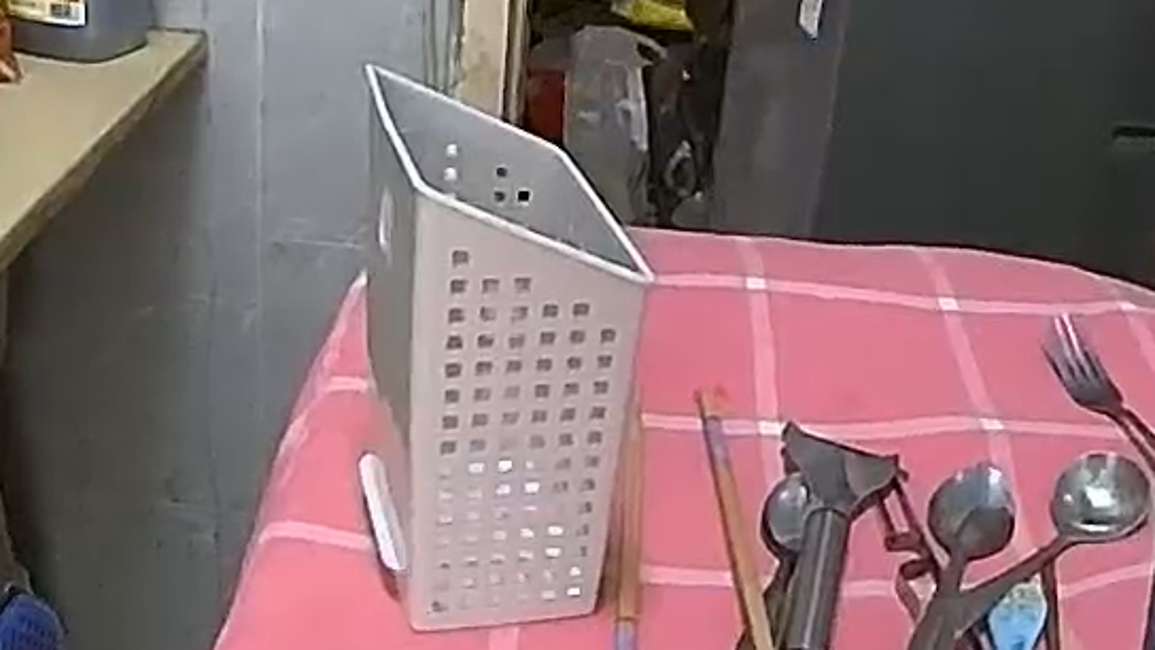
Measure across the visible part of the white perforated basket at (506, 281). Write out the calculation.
True size ≈ 18.0 cm
Edges: (503, 622), (509, 127)
Size in the image = √((509 - 503)² + (622 - 127)²) = 495 px
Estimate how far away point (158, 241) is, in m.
1.088
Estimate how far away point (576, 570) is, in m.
0.443
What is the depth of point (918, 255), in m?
0.726
